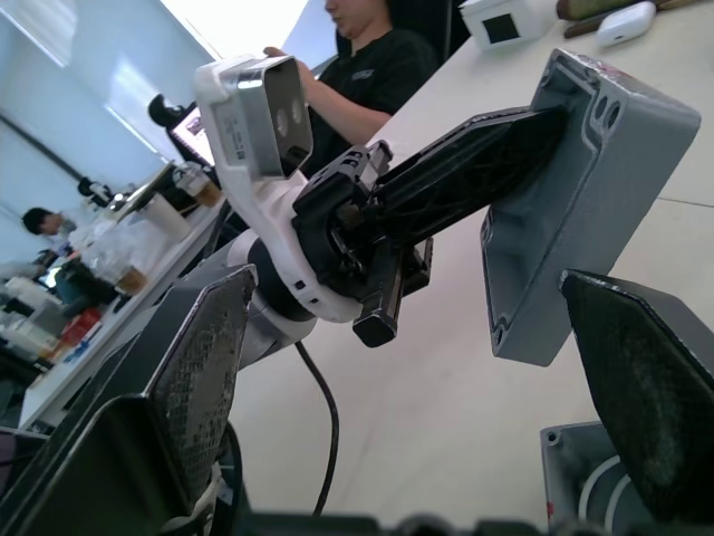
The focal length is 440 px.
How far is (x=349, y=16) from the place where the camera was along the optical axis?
1.02 meters

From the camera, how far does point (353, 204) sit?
0.542 feet

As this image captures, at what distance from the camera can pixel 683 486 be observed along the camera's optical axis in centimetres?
6.3

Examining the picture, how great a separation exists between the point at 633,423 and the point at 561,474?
0.13 metres

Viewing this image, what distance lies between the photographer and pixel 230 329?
0.09 metres

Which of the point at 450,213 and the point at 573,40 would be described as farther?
the point at 573,40

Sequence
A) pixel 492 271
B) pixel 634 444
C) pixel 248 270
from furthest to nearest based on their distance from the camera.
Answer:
pixel 492 271
pixel 248 270
pixel 634 444

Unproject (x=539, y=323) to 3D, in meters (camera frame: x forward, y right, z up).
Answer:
(0.124, 0.053, -0.017)

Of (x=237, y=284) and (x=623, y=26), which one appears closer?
(x=237, y=284)

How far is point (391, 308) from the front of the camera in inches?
5.51

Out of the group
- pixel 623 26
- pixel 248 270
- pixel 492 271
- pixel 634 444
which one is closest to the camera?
pixel 634 444

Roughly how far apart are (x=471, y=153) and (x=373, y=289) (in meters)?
0.06

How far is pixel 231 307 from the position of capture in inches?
3.48

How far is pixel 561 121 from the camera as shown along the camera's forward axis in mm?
125

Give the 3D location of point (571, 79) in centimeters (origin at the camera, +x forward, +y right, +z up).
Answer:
(12.1, 6.1, 5.1)

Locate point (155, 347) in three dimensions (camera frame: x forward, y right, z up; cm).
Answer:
(6.5, -3.0, -1.3)

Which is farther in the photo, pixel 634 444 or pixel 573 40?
pixel 573 40

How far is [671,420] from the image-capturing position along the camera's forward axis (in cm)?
6.5

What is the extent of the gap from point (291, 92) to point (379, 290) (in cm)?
8.8

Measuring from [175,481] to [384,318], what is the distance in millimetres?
78

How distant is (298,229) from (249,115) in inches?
1.81

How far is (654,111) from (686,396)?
0.06 meters

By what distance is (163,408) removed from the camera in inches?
2.38
